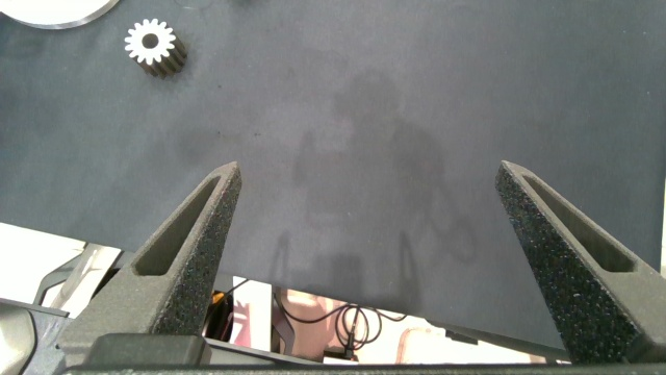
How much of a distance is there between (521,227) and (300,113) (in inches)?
9.18

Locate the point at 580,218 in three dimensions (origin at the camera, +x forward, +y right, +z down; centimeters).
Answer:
(9.3, 6.7, 0.8)

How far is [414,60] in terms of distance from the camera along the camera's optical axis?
319mm

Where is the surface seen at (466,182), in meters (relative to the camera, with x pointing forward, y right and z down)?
(0.302, 0.116, -0.005)

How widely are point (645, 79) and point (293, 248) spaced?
37.2 cm

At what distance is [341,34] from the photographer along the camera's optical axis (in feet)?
1.049

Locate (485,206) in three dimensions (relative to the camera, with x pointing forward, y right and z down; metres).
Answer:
(0.300, 0.131, 0.017)

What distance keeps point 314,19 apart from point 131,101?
184 mm

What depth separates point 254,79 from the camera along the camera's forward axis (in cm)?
30.9

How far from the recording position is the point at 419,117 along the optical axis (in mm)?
310

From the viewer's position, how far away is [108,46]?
308 mm

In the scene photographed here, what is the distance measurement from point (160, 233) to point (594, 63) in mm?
403

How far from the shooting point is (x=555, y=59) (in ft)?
1.066

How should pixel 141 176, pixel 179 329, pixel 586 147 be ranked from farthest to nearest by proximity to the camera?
pixel 586 147 → pixel 141 176 → pixel 179 329

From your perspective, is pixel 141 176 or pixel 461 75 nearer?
pixel 141 176

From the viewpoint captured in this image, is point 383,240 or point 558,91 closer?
point 383,240

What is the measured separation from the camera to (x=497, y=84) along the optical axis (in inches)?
12.54

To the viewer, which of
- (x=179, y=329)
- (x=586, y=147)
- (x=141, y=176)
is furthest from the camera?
(x=586, y=147)

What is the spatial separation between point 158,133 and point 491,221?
305mm

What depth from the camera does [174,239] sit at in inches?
3.58

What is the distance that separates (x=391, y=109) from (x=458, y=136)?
6.6cm

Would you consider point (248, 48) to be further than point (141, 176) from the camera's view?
Yes

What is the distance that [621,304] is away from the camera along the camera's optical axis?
0.226ft
